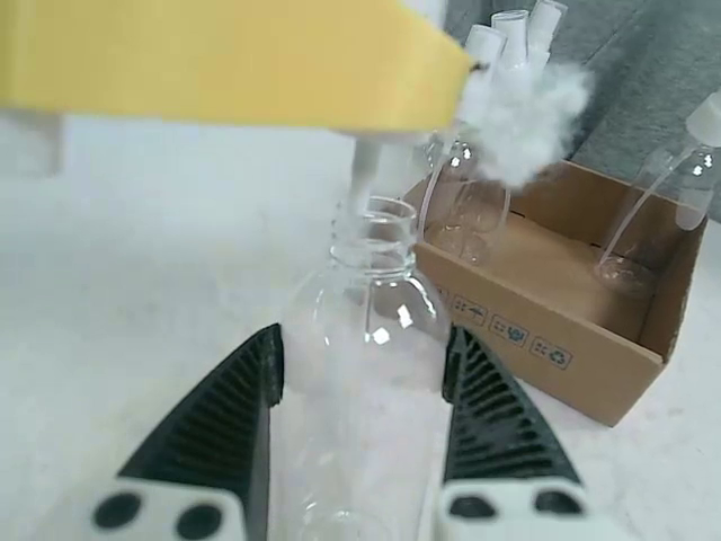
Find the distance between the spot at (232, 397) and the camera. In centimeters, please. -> approx. 10.1 cm
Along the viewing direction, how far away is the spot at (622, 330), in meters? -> approx. 0.307 m
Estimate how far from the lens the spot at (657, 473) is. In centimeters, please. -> approx. 23.9 cm
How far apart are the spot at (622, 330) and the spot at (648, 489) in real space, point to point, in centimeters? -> approx. 10.1 cm
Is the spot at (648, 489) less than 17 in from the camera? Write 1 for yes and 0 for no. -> 1
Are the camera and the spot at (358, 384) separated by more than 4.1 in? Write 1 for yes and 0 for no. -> 1
